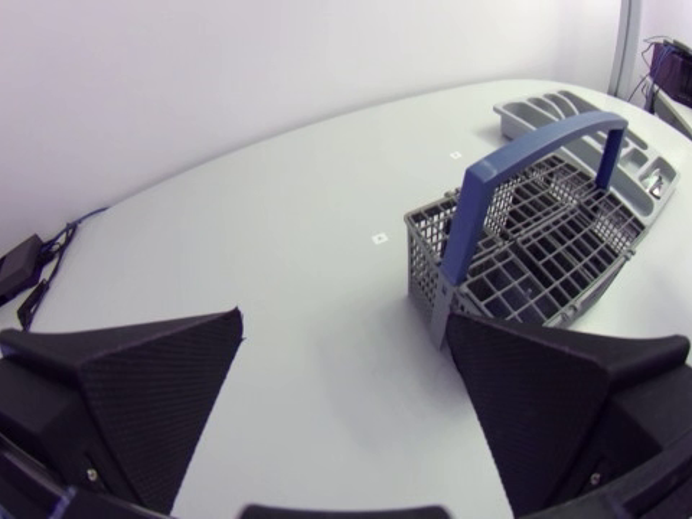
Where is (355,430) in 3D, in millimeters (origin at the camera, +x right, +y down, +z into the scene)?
(9, 159, 275)

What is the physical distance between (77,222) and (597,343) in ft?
2.73

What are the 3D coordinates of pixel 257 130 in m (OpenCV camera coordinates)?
(-0.187, -0.269, 0.632)

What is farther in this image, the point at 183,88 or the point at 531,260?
the point at 183,88

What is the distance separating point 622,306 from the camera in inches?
11.67

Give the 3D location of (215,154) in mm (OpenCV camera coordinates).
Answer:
(-278, -219, 631)

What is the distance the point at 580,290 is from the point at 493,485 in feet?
0.60

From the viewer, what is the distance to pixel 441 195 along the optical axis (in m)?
0.46

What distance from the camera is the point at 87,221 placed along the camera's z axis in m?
0.56

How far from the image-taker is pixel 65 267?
47.9 centimetres

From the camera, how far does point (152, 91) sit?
1.560ft

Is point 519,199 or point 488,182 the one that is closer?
point 488,182

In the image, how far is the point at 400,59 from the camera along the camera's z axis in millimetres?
636

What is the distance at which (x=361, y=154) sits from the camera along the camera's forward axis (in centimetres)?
55.5

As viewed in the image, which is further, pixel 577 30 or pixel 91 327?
pixel 577 30

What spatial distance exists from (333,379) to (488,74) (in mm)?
867

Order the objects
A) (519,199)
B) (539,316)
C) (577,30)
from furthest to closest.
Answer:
1. (577,30)
2. (519,199)
3. (539,316)

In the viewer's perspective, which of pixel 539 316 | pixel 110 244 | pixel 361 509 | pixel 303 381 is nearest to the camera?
pixel 539 316

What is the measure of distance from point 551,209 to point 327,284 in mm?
259

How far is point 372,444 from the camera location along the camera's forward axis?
26.4 cm

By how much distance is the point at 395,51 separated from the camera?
61.5 cm

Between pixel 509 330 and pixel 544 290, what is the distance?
17.0 centimetres

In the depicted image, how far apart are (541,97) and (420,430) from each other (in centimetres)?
66.9
